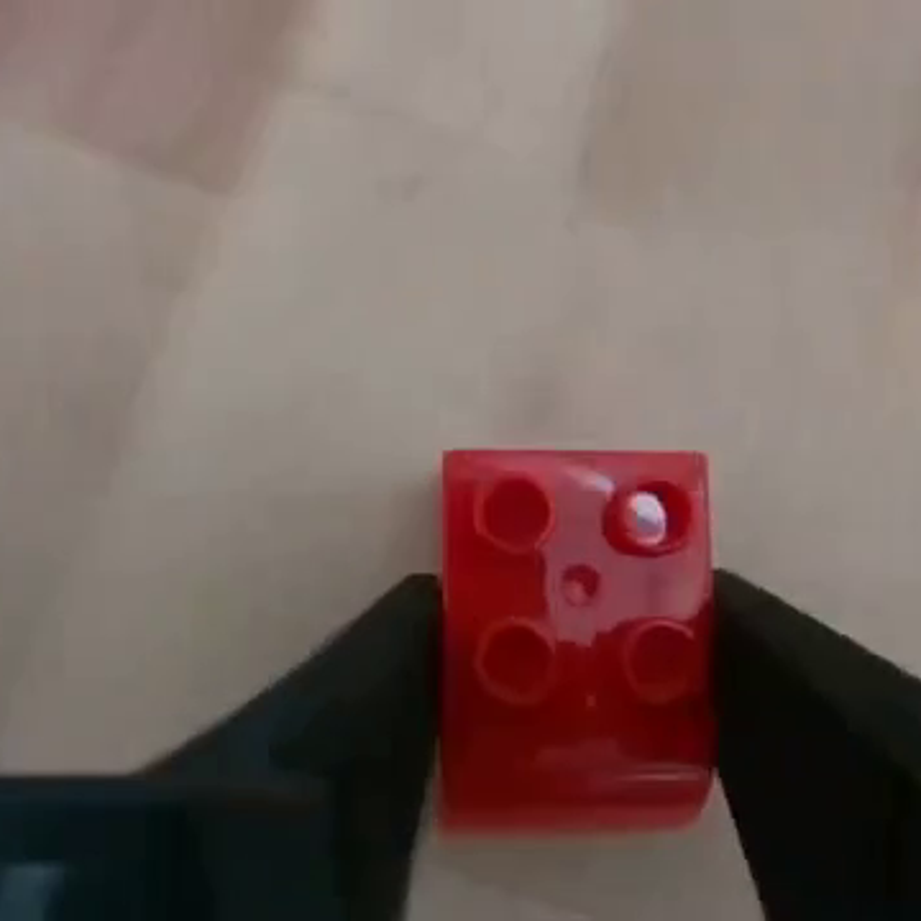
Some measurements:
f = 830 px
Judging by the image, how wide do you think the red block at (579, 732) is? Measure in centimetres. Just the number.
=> 3.0
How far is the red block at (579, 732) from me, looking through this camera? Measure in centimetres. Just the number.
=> 9.0
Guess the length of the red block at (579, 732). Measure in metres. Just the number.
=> 0.041
